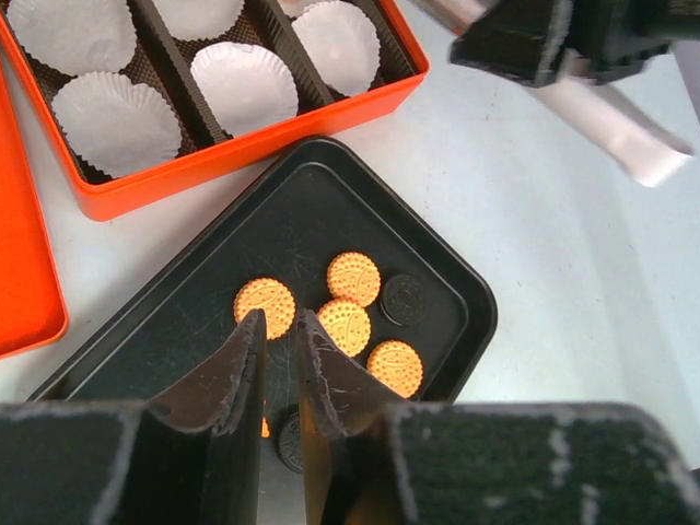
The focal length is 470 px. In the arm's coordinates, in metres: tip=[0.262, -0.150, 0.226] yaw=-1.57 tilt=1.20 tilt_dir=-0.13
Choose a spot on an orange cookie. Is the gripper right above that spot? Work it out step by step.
Orange cookie: at (342, 316)
Going straight down, the gripper lands at: (191, 369)
Offset right in the image ≈ 0.115 m
Offset up in the image ≈ 0.041 m
Image right, in the arm's axes = (cos(yaw), sin(yaw)) = (cos(-1.57), sin(-1.57)) = (0.001, -1.000)
Image up, in the arm's axes = (-sin(yaw), cos(yaw)) = (1.000, 0.001)
Move = offset right * image right + offset up * image up = 0.115 * (0.001, -1.000) + 0.041 * (1.000, 0.001) = (0.041, -0.115) m
Goal = tip + move = (0.262, -0.150) + (0.041, -0.115) = (0.303, -0.265) m
Length of the move = sqrt(0.041^2 + (-0.115)^2) = 0.122 m
Lined up (within 0.02 m)? 0.122 >= 0.02, so no
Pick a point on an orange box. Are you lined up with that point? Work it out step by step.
Orange box: at (114, 197)
Going straight down, the gripper lands at: (191, 369)
Offset right in the image ≈ -0.064 m
Offset up in the image ≈ 0.111 m
Image right, in the arm's axes = (cos(yaw), sin(yaw)) = (cos(-1.57), sin(-1.57)) = (0.001, -1.000)
Image up, in the arm's axes = (-sin(yaw), cos(yaw)) = (1.000, 0.001)
Move = offset right * image right + offset up * image up = -0.064 * (0.001, -1.000) + 0.111 * (1.000, 0.001) = (0.111, 0.064) m
Goal = tip + move = (0.262, -0.150) + (0.111, 0.064) = (0.373, -0.086) m
Length of the move = sqrt(0.111^2 + 0.064^2) = 0.128 m
Lined up (within 0.02 m)? 0.128 >= 0.02, so no
